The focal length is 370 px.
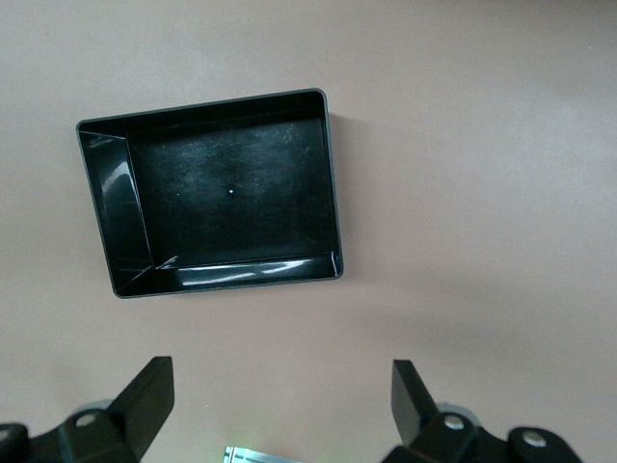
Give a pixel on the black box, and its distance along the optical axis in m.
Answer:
[116, 221], 0.543 m

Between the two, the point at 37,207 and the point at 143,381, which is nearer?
the point at 143,381

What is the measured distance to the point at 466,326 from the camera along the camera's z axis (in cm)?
60.2

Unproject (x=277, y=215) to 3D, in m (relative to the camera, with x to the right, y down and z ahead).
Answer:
(-0.053, -0.027, 0.583)

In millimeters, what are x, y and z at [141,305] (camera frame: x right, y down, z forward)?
(-288, 122, 629)

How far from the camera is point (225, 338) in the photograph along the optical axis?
0.631 metres

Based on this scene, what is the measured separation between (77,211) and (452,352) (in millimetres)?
657

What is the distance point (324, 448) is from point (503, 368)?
0.339 metres

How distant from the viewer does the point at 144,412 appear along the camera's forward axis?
0.407 ft

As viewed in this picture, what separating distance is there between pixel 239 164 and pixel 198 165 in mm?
65

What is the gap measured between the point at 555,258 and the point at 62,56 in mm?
812

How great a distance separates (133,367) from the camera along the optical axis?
2.140 ft

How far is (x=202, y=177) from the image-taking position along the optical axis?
1.898 ft

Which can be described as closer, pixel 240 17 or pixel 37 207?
pixel 240 17

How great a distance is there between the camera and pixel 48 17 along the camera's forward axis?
0.545 meters

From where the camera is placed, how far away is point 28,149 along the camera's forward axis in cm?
58.7

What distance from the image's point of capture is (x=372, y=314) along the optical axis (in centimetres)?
60.7
